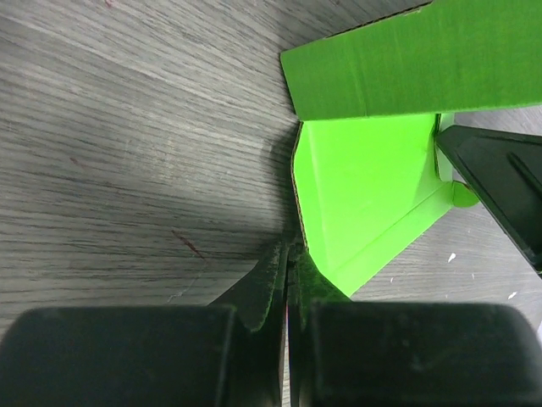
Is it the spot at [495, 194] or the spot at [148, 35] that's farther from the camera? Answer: The spot at [495, 194].
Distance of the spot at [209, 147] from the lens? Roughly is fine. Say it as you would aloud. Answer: One hundred nineteen millimetres.
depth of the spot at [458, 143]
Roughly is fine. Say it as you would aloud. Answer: One hundred ninety-seven millimetres.
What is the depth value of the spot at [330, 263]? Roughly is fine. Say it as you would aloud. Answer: One hundred eighty millimetres.
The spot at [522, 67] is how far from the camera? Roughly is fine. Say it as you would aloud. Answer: Seventy-seven millimetres.
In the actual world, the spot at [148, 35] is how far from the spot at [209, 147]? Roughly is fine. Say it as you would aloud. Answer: Thirty-six millimetres.
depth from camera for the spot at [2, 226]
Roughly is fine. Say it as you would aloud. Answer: Ninety-one millimetres.
